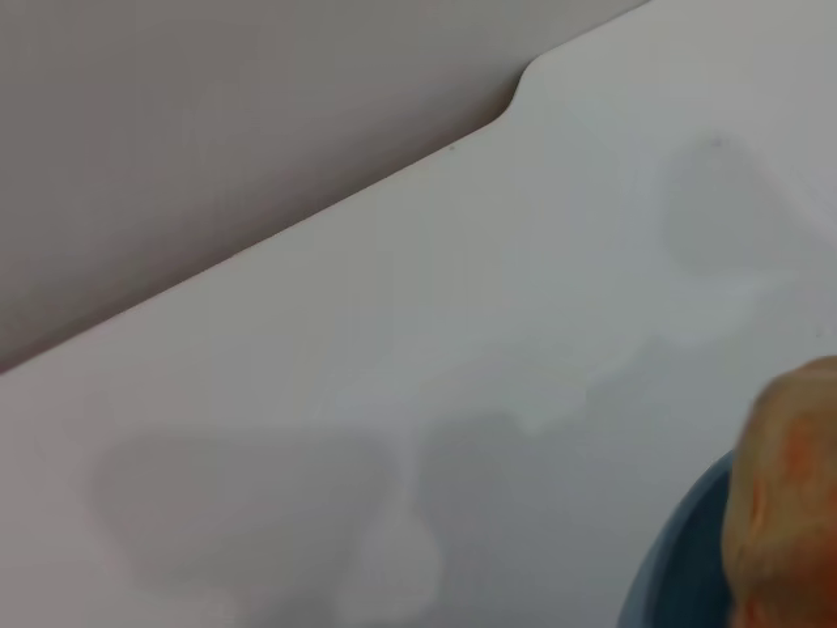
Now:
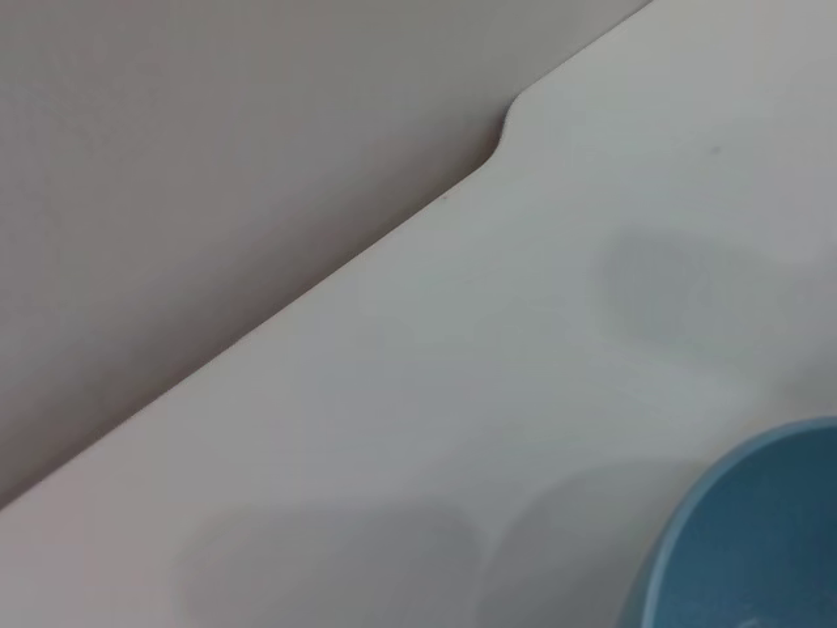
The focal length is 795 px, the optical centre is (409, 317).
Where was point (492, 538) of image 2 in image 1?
[454, 477]
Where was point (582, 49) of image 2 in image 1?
[602, 24]
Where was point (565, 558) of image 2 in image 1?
[519, 504]
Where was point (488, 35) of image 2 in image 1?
out of view
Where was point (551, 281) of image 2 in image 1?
[541, 246]
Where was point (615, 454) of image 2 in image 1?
[578, 417]
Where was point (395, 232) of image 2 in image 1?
[398, 174]
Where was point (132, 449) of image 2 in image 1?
[116, 345]
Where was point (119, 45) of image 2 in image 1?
out of view
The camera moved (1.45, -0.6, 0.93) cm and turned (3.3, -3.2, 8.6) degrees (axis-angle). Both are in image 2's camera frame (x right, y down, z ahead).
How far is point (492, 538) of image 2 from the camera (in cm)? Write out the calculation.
Match in image 1: (454, 477)
Lens distortion: small
Without the rotation = (454, 477) rotated by (-3.3, 3.2, -8.6) degrees = (527, 514)
Disparity in x = 527 − 492 = 35 px
Pixels from centre = 527 − 409 = 118 px
Depth = (focal length × move right − pixels from centre × move ahead) / disparity = (795 × 1.45 − 118 × 0.93) / 35 = (1152.75 − 109.74) / 35 = 1043.01 / 35 = 29.8 cm
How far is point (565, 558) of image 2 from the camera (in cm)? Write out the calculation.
Match in image 1: (519, 504)
Lens distortion: small
Without the rotation = (519, 504) rotated by (-3.3, 3.2, -8.6) degrees = (598, 533)
Disparity in x = 598 − 565 = 33 px
Pixels from centre = 598 − 409 = 189 px
Depth = (focal length × move right − pixels from centre × move ahead) / disparity = (795 × 1.45 − 189 × 0.93) / 33 = (1152.75 − 175.77) / 33 = 976.98 / 33 = 29.6 cm
